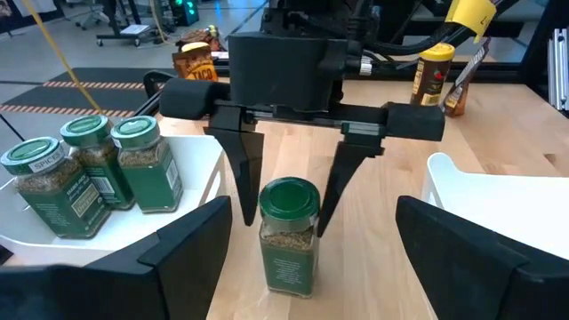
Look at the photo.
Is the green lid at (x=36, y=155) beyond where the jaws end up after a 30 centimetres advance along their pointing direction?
no
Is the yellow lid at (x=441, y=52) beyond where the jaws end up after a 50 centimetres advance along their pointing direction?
no
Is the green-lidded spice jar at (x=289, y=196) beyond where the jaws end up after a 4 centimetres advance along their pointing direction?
yes
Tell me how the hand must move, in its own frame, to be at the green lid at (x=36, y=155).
Measured from the fingertips in the tool frame, the green lid at (x=36, y=155) lies 23.6 centimetres left, 2.5 centimetres down and 14.6 centimetres forward.
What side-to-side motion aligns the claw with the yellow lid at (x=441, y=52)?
Should be 22.6 centimetres right.
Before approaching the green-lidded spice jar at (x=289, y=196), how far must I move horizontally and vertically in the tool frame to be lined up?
It's 0.9 centimetres left and 3.9 centimetres down in the gripper's frame.
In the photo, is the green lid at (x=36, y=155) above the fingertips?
Yes.
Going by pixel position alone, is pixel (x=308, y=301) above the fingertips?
No.
